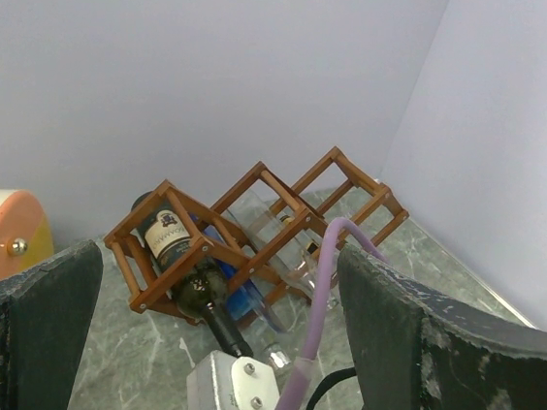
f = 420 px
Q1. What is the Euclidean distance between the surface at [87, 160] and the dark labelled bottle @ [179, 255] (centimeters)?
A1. roughly 29.2 centimeters

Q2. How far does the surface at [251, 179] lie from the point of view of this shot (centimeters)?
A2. That's 64.2 centimeters.

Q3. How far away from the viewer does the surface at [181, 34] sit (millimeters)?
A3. Estimated at 648 millimeters.

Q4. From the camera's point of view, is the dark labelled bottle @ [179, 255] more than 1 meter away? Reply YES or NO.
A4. NO

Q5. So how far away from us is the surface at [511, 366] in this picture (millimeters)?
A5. Close to 58 millimeters.

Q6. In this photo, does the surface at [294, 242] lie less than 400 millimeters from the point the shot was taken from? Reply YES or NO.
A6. NO

